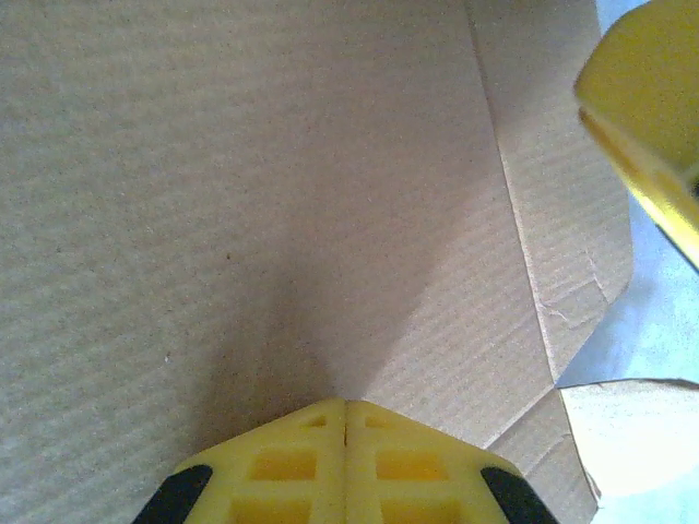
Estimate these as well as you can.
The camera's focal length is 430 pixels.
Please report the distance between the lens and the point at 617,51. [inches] 2.7 in
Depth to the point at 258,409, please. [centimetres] 9.0 cm
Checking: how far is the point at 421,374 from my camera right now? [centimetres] 11.4 cm
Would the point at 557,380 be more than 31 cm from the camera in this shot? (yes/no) No
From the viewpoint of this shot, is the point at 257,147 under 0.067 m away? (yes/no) No
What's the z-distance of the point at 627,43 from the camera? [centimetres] 6.8 cm
